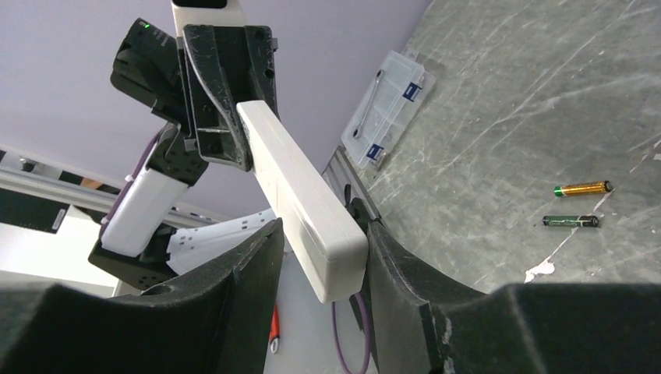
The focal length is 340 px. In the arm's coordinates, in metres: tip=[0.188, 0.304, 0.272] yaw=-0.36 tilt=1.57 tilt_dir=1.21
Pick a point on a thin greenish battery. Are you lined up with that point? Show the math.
Thin greenish battery: pixel (563, 221)
Going straight down, the gripper lands at: (622, 328)
Offset right in the picture ≈ 0.002 m
Offset up in the picture ≈ 0.091 m
Picture right, in the arm's axes = (cos(yaw), sin(yaw)) = (cos(-0.36), sin(-0.36)) = (0.936, -0.352)
Picture up, in the arm's axes = (-sin(yaw), cos(yaw)) = (0.352, 0.936)
Move = offset right * picture right + offset up * picture up = 0.002 * (0.936, -0.352) + 0.091 * (0.352, 0.936) = (0.034, 0.084) m
New position = tip + move = (0.188, 0.304) + (0.034, 0.084) = (0.222, 0.388) m
Length of the move = sqrt(0.034^2 + 0.084^2) = 0.091 m
Lined up (within 0.02 m)? 0.091 >= 0.02, so no
